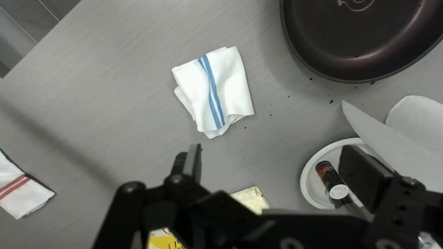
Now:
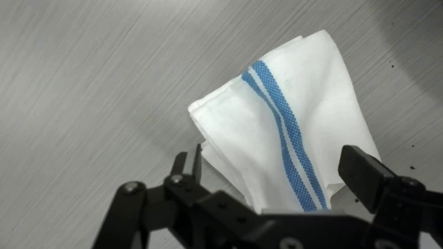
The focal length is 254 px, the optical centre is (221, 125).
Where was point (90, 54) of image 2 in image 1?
[128, 34]
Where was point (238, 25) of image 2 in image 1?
[201, 35]
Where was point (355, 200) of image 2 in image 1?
[245, 127]
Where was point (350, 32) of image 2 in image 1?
[248, 48]
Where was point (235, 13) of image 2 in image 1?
[200, 30]
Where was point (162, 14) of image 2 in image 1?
[167, 23]
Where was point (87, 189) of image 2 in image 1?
[111, 102]
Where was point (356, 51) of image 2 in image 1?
[250, 57]
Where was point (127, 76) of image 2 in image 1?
[145, 48]
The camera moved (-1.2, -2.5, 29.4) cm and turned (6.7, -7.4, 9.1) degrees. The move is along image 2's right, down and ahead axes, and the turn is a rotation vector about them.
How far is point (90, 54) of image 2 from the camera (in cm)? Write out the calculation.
Match in image 1: (128, 34)
Lens distortion: small
Without the rotation = (128, 34) rotated by (-6.7, 7.4, -9.1) degrees = (156, 81)
Shift in x = 156 - 90 = 66 px
Pixels from centre = 156 - 221 = -65 px
Depth = (focal length · move right - pixels from centre · move ahead) / shift = (254 · (-1.2) - (-65) · 29.4) / 66 = (-304.8 - (-1911)) / 66 = 1606.2 / 66 = 24.3 cm
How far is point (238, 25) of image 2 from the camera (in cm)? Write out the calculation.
Match in image 1: (201, 35)
Lens distortion: small
Without the rotation = (201, 35) rotated by (-6.7, 7.4, -9.1) degrees = (223, 69)
Shift in y = 69 - 25 = 44 px
Pixels from centre = 69 - 125 = -56 px
Depth = (focal length · move down - pixels from centre · move ahead) / shift = (254 · (-2.5) - (-56) · 29.4) / 44 = (-635 - (-1646.4)) / 44 = 1011.4 / 44 = 23.0 cm
